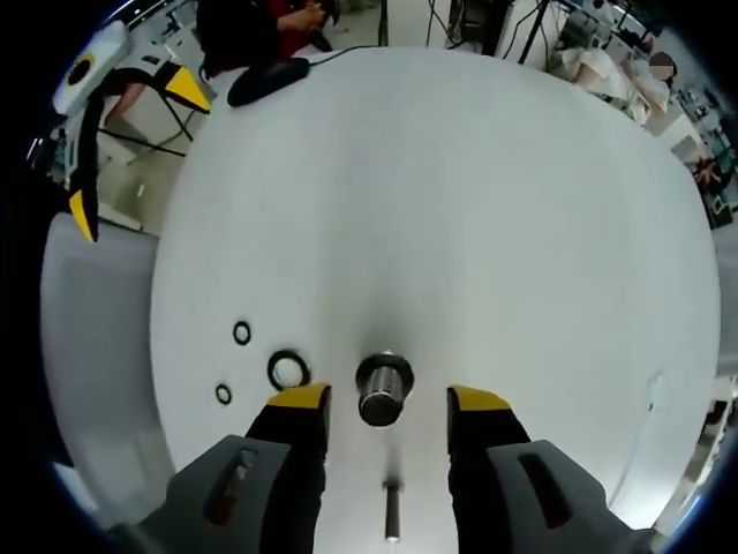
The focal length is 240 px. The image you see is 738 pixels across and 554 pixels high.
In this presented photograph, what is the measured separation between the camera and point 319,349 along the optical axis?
15.6 centimetres

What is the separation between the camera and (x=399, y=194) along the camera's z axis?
0.171 metres

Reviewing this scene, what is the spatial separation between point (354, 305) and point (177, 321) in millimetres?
172

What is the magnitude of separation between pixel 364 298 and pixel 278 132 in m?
0.183

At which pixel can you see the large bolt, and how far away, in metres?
(384,390), 0.090 metres

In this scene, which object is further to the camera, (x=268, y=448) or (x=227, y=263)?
(x=227, y=263)

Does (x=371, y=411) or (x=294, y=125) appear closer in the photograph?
(x=371, y=411)

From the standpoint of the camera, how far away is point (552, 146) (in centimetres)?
17.2

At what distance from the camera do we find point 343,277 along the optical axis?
163 mm

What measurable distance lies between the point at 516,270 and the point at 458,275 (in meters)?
0.045

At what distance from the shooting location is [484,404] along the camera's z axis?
3.09 inches

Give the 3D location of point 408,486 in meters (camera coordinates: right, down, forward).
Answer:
(0.023, 0.152, 0.134)

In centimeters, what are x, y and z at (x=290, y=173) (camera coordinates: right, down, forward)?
(-7.3, -9.0, 18.1)

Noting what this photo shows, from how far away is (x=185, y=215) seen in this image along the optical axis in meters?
0.186

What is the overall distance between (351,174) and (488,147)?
122 mm

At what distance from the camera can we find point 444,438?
14.0 cm

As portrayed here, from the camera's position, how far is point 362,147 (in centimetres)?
18.1

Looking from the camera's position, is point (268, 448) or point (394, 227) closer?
point (268, 448)
